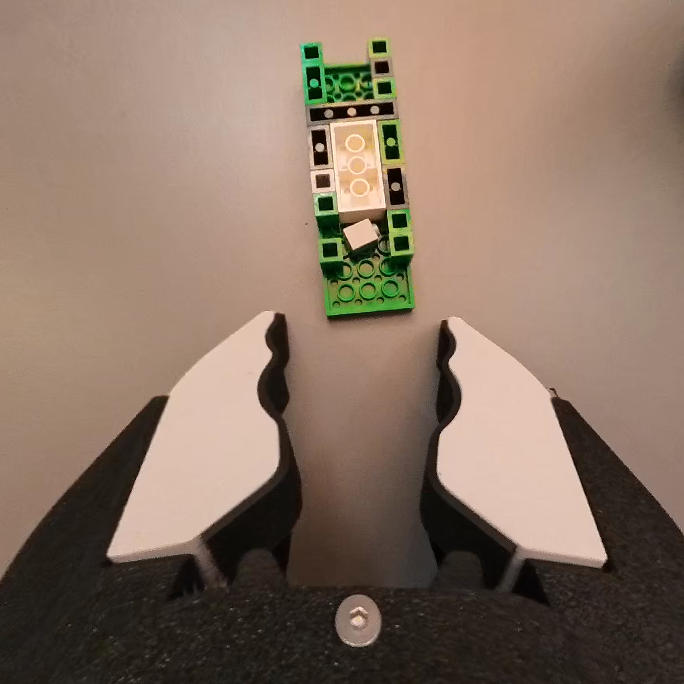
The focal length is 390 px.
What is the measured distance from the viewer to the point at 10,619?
5.5 cm

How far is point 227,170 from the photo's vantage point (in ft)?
0.511

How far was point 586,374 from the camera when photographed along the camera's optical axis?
14.1cm

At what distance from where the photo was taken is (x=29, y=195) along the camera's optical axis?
0.157 metres

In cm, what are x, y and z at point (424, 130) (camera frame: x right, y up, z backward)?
(3.4, 8.3, -15.5)

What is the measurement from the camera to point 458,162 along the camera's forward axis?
6.01 inches

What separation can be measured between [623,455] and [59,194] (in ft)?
0.759

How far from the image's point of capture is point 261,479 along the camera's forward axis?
7.2cm

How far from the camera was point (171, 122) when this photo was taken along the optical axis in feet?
0.522

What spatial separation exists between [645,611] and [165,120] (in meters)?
0.197

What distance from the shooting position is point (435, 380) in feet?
0.470

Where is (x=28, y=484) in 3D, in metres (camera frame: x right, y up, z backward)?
(-0.109, -0.050, -0.144)

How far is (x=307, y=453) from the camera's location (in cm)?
14.2

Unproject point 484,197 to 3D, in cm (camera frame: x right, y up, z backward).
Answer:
(5.7, 5.6, -15.1)

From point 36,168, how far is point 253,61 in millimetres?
93
